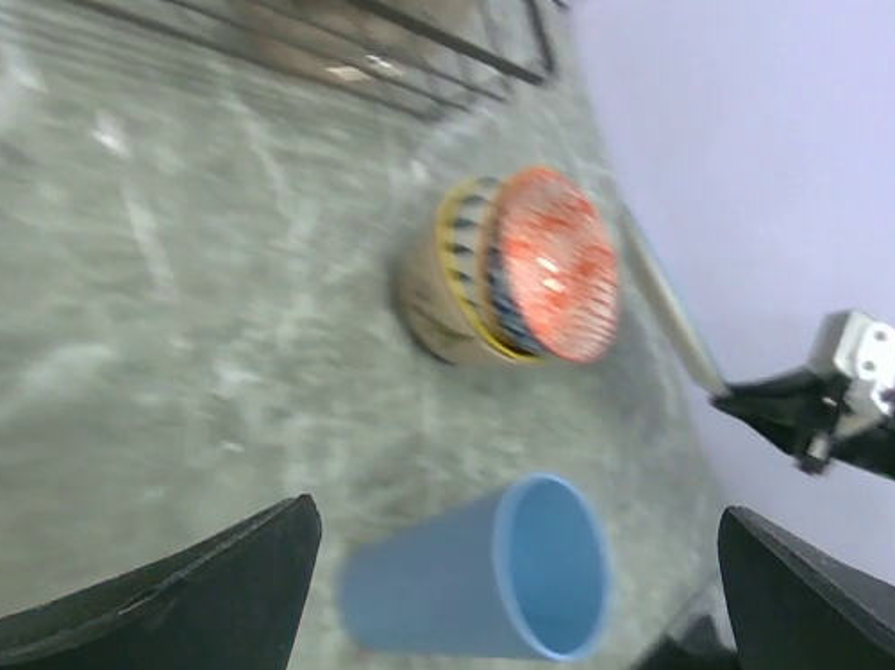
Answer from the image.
How far does the hand need to go straight ahead to be even with the light-blue cup located at (502, 576) in inches?
Answer: 2.4
The light-blue cup located at (502, 576) on the left side of the tool?
Answer: yes
Where's the red plate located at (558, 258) relative to the claw, left or right?
Answer: right
